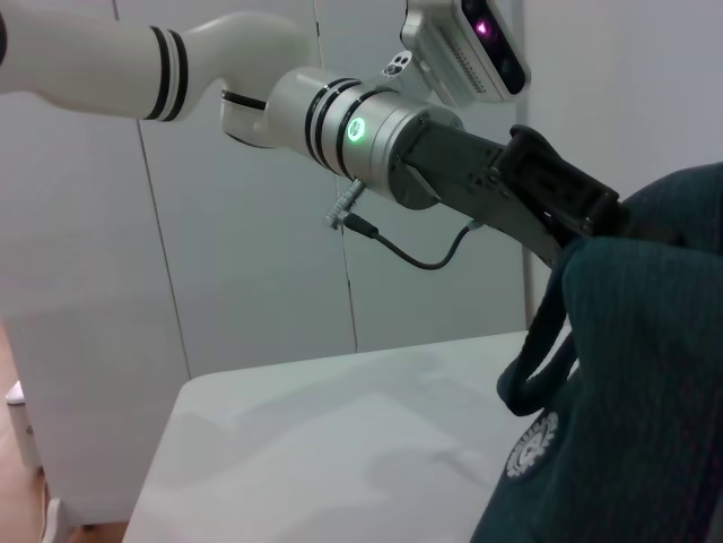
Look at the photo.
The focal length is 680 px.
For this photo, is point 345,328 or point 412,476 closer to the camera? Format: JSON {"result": "point 412,476"}
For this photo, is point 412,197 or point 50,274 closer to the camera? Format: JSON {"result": "point 412,197"}
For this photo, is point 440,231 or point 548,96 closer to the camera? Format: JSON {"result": "point 548,96"}
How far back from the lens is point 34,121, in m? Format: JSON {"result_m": 1.35}
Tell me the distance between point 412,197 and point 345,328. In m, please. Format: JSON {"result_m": 1.12}
